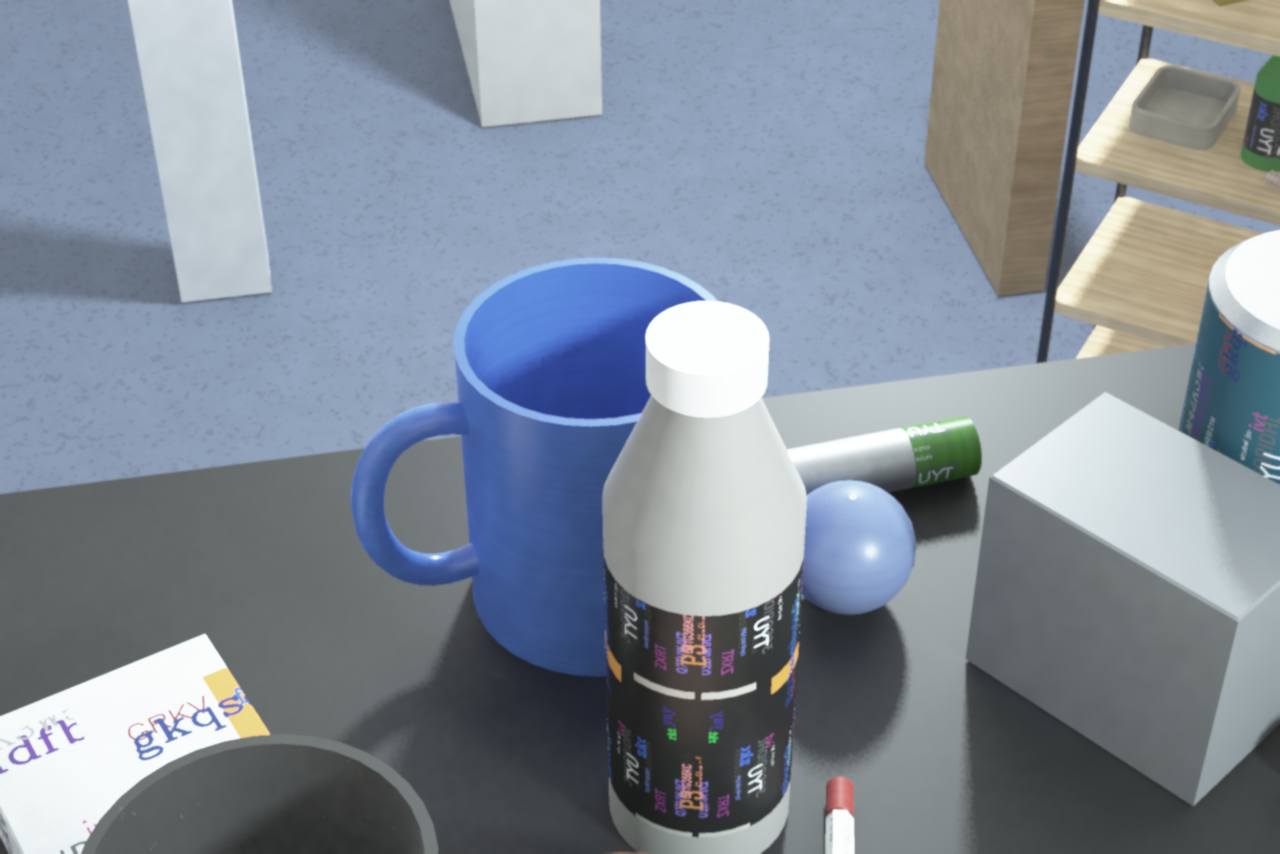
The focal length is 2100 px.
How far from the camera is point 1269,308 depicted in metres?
0.603

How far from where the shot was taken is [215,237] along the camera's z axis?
2.331 m

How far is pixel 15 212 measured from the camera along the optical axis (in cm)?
252.7

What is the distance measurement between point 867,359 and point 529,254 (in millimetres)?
429

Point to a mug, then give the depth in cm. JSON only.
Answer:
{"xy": [531, 458], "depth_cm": 60.8}

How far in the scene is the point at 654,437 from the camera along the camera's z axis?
521 mm

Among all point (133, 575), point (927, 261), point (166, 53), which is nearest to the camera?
point (133, 575)

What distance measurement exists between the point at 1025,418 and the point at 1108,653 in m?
0.161

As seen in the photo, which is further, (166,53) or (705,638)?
(166,53)

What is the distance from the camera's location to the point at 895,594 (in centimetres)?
66.7

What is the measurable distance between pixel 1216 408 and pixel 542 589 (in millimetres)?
209

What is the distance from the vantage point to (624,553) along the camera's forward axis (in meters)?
0.535

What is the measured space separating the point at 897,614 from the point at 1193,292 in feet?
4.880

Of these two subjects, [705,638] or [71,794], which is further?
[71,794]

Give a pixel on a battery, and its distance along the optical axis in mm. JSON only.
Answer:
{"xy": [894, 457], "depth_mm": 713}

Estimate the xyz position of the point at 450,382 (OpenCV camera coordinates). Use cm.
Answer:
(-20.5, -4.8, 226.5)

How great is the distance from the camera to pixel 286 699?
2.142ft

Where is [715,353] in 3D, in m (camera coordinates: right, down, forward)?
(0.018, -0.018, 0.507)

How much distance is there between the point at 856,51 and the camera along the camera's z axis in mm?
2817
